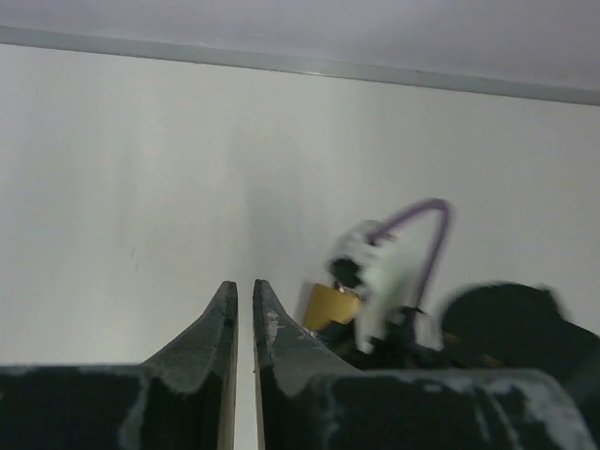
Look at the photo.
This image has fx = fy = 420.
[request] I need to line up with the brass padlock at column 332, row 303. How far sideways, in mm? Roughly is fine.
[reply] right 91
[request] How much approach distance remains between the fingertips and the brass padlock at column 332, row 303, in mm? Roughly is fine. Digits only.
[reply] 153
